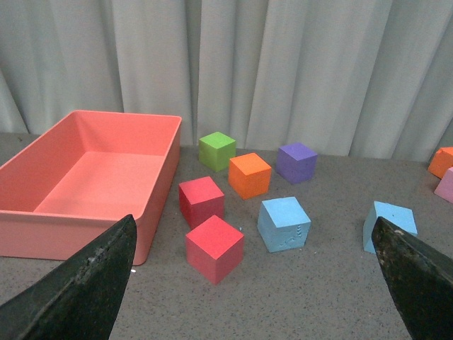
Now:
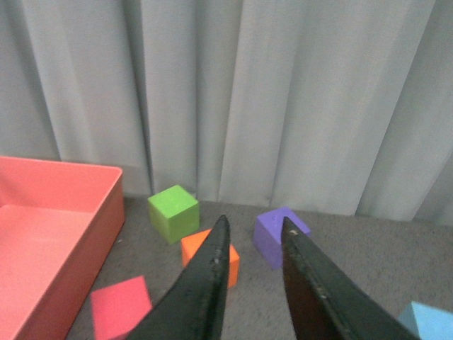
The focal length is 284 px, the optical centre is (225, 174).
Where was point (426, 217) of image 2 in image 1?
[401, 156]
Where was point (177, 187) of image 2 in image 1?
[218, 132]
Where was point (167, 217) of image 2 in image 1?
[216, 148]
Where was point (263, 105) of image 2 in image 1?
[281, 68]
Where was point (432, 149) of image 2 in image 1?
[401, 99]
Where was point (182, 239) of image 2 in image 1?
[231, 158]
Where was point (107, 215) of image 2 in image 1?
[175, 147]
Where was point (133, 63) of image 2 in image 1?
[187, 41]
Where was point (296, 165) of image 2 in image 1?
[304, 116]
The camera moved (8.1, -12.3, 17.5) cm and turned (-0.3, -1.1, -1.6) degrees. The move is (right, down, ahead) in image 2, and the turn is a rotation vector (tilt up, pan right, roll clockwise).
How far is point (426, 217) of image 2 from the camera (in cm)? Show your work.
Same point in image 1: (401, 156)
Lens distortion: small
With the camera's turn undone = (401, 156) rotated by (0.3, 1.1, 1.6) degrees = (409, 159)
Parallax in y = 159 − 217 = -58 px
Pixels from centre = 159 − 174 = -15 px
Depth = (focal length × move down − pixels from centre × move ahead) ÷ parallax = (284 × (-12.3) − (-15) × 17.5) ÷ (-58) = (-3493.2 − (-262.5)) ÷ (-58) = -3230.7 ÷ (-58) = 55.7 cm
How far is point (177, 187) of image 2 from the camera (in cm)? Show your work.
Same point in image 1: (218, 132)
Lens distortion: small
With the camera's turn undone = (218, 132) rotated by (0.3, 1.1, 1.6) degrees = (225, 130)
Parallax in y = 130 − 187 = -57 px
Pixels from centre = 130 − 174 = -44 px
Depth = (focal length × move down − pixels from centre × move ahead) ÷ parallax = (284 × (-12.3) − (-44) × 17.5) ÷ (-57) = (-3493.2 − (-770)) ÷ (-57) = -2723.2 ÷ (-57) = 47.8 cm
